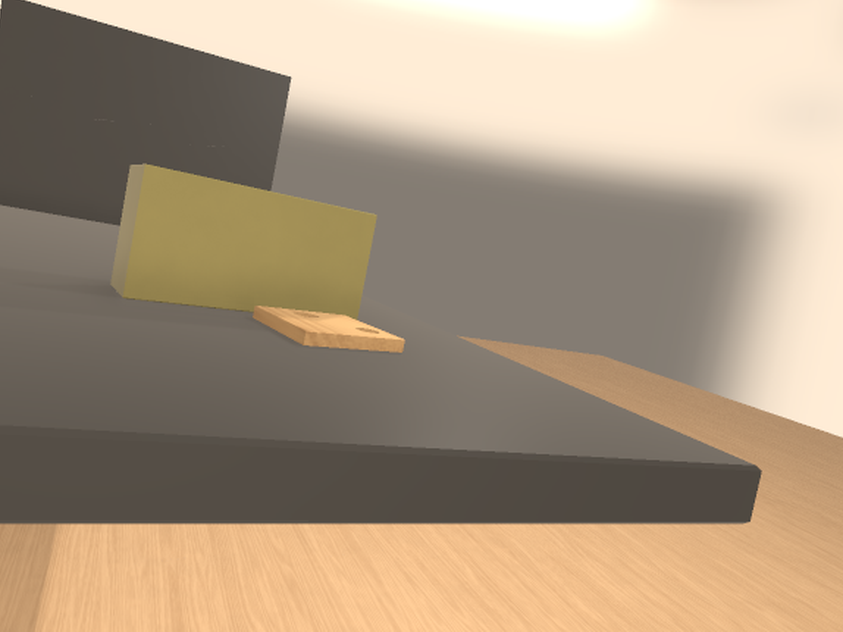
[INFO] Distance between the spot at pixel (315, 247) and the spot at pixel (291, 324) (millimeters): 113
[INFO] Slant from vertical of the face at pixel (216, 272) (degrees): 0
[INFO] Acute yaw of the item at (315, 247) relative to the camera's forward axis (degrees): 54
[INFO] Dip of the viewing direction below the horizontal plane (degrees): 6
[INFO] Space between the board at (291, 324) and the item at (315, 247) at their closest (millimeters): 21
